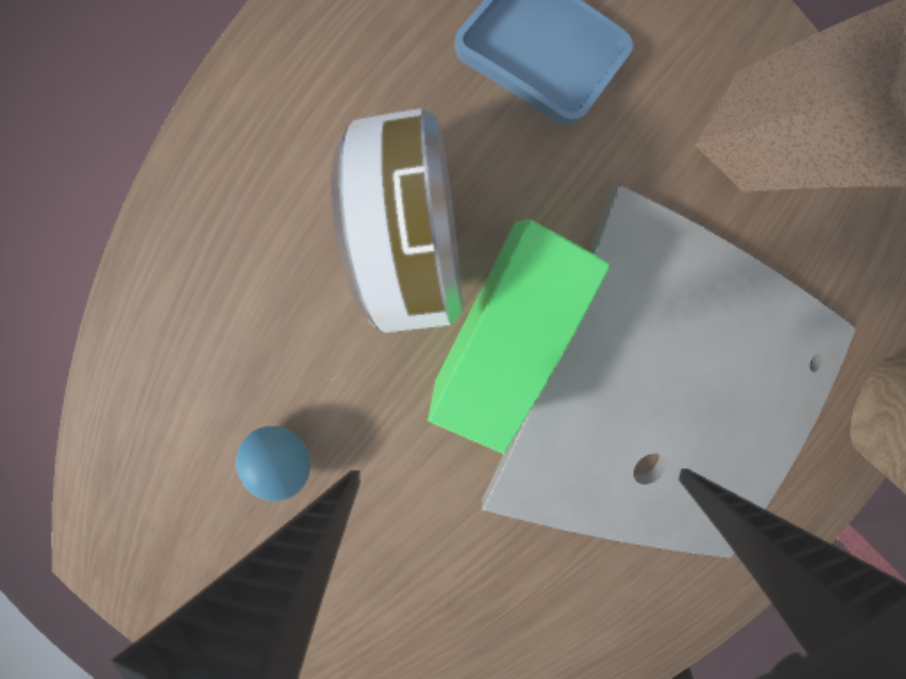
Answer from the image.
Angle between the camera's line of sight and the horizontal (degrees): 75
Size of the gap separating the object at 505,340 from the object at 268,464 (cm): 8.0
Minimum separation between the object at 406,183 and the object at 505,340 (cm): 0.7
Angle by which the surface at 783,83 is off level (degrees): 90
